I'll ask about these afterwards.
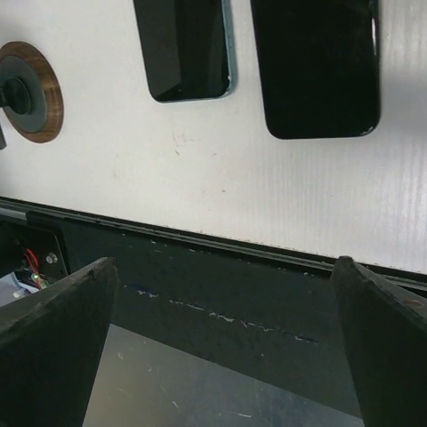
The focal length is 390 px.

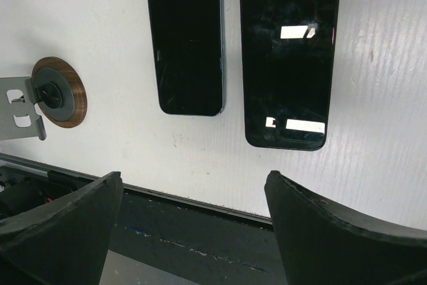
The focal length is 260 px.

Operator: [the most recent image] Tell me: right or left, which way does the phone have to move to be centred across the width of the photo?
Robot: left
